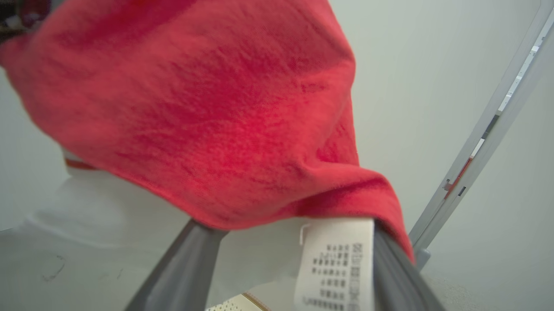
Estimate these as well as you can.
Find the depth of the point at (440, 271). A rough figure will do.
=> 734 mm
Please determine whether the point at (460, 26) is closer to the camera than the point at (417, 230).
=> Yes
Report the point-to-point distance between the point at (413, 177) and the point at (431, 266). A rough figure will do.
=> 337 mm
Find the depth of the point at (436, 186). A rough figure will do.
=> 709 mm
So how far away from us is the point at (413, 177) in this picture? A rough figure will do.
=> 737 mm
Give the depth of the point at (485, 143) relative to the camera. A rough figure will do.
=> 628 mm
